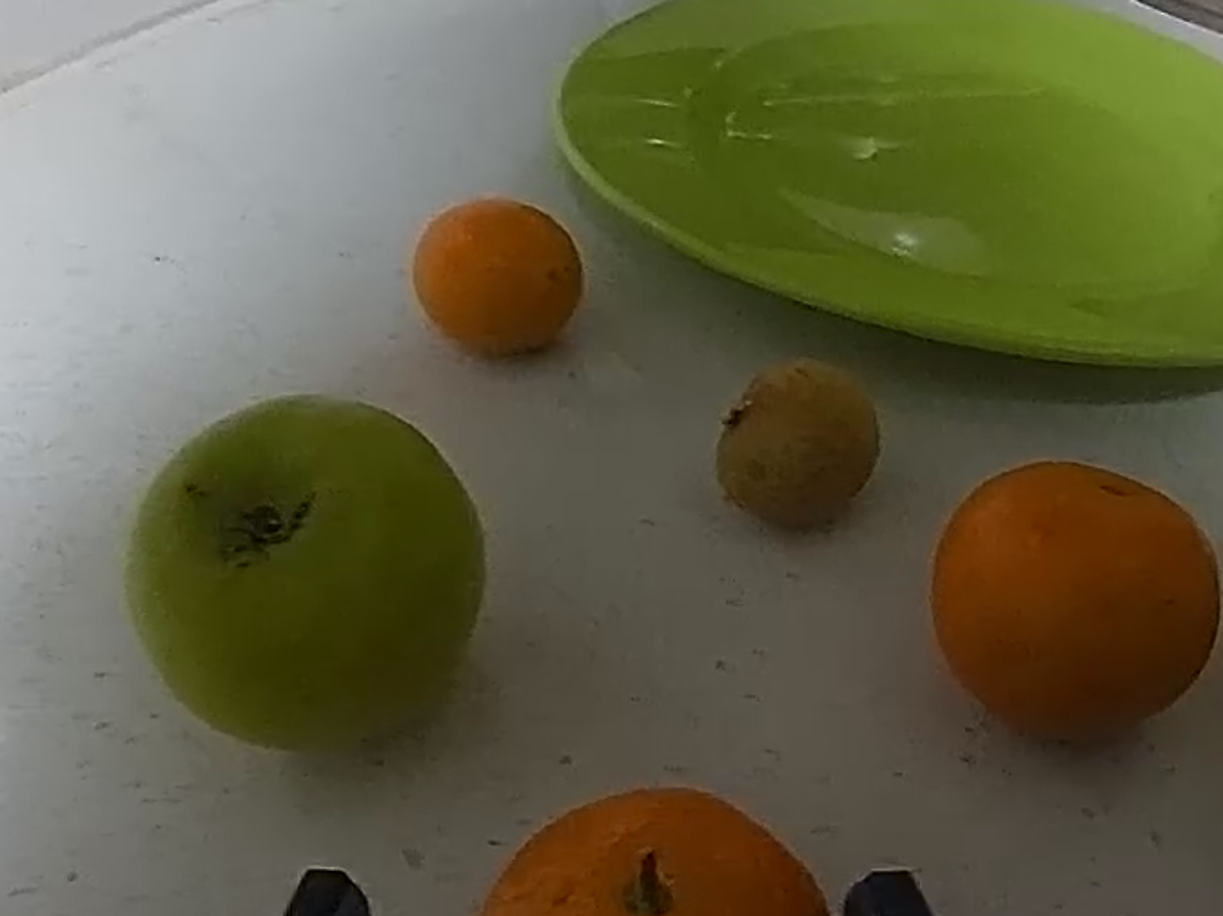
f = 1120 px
Q1. Compared with the green plate near (955, 162), is the green apple down or up in the picture?
A1. down

Q2. Horizontally in the photo, is the path from the green apple to the green plate near (955, 162) to the right or to the left?
A2. right

Q3. Is the green apple over 6 cm across?
A3. no

Q4. If the green plate near (955, 162) stays put, does the green apple need a nudge closer to the camera or farther from the camera to meet it?
A4. farther

